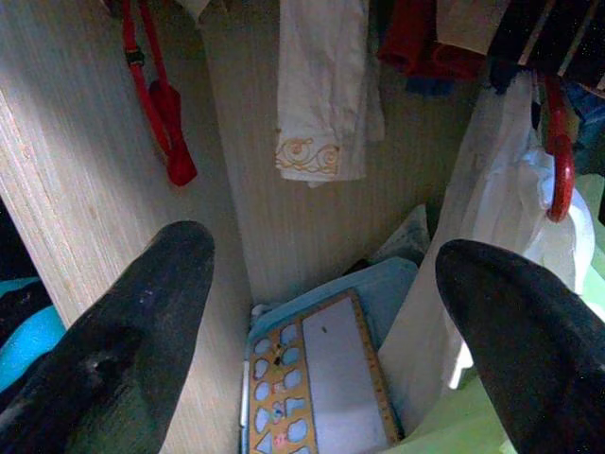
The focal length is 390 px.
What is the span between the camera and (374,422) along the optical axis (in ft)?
1.46

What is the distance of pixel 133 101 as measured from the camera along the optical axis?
30.5 cm

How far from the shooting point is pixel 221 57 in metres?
0.48

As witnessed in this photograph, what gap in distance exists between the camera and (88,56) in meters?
0.26

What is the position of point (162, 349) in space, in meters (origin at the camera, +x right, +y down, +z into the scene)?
(-0.025, 0.021, 0.066)

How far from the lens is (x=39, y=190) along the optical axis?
0.727ft

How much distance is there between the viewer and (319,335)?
22.38 inches

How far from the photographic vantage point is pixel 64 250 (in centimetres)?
23.9

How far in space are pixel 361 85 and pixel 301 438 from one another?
0.41 metres

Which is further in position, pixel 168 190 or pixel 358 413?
pixel 358 413

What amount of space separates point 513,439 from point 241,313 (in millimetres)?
562

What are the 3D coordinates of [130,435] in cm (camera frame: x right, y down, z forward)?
(-2.7, 3.3, 5.9)

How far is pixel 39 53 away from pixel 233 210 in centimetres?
36.8

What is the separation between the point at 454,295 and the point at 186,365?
64 millimetres

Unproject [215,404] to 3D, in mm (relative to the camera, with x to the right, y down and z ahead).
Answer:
(-108, 212, 456)

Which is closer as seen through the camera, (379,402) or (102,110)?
(102,110)

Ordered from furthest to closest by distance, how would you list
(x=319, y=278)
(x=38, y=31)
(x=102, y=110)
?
(x=319, y=278), (x=102, y=110), (x=38, y=31)

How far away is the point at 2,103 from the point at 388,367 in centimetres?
46.6

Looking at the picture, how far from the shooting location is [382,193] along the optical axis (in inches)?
22.62

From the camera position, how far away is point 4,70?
0.20m

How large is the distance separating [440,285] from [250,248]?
1.766ft

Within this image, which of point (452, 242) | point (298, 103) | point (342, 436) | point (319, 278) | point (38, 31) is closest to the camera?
point (452, 242)

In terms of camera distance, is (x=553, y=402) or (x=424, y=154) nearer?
(x=553, y=402)
